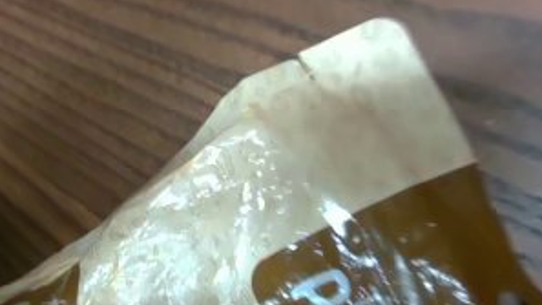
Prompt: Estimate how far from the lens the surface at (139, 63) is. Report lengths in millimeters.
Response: 181 mm

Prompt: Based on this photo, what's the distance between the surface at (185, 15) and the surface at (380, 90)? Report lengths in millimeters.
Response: 62 mm

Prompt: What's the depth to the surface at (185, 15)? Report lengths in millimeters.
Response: 178 mm

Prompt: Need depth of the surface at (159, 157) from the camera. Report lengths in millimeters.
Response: 176 mm

